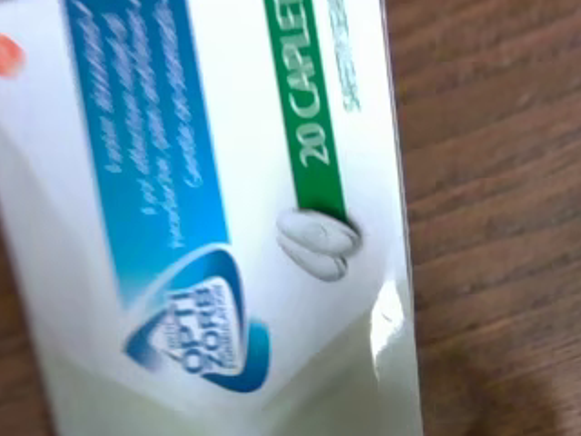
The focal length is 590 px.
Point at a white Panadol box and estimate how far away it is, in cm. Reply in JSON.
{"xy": [180, 89], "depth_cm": 7.0}
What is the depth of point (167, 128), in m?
0.070
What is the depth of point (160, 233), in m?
0.072
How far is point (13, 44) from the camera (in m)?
0.070
